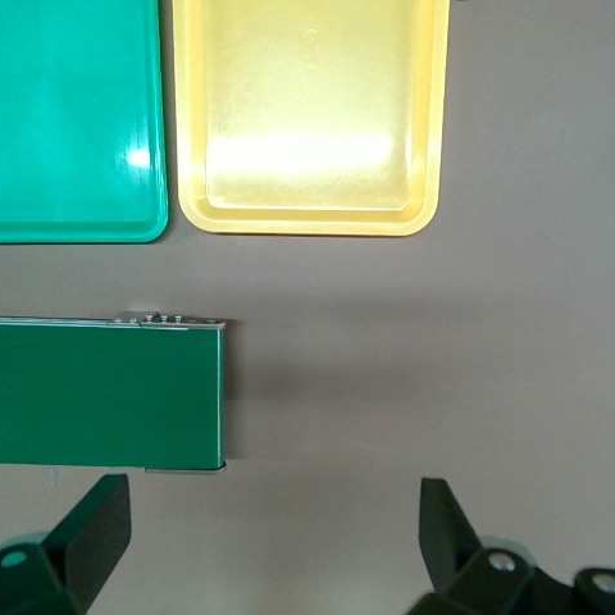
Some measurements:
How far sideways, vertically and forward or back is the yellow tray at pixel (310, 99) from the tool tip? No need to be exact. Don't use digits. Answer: Thirteen millimetres to the right, two hundred thirty-six millimetres up, three hundred seventy-nine millimetres forward
